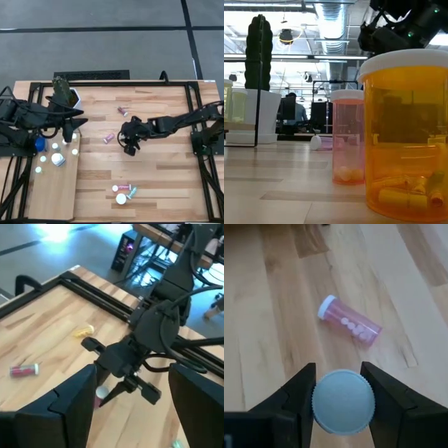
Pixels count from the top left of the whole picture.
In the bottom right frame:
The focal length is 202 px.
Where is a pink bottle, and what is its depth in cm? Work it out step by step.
Position in the image: (349, 323)
Opposite edges: (322, 303), (375, 339)
Size in the image = √((375 - 322)² + (339 - 303)²) = 64 px
Physical size ≈ 6.4 cm
Distance from the camera = focal length · physical size / size in the image = 202 · 6.4 / 64 = 20.2 cm
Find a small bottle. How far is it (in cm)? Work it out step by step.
Position in the image: (343, 401)
Opposite edges: (343, 369), (343, 435)
Size in the image = 435 - 369 = 66 px
Physical size ≈ 2.5 cm
Distance from the camera = focal length · physical size / size in the image = 202 · 2.5 / 66 = 7.7 cm
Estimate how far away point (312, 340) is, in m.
0.213
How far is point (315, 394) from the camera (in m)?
0.081
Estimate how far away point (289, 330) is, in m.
0.219
